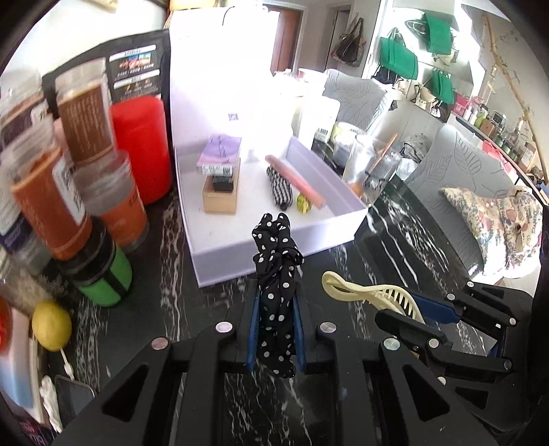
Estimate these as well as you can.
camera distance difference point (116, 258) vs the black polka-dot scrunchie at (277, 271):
0.06 meters
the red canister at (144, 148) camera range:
0.22 meters
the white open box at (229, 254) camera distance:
0.20 meters
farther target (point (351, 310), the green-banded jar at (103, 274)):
Point (351, 310)
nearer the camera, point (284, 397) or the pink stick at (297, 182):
Point (284, 397)
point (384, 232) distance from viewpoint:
0.32 meters
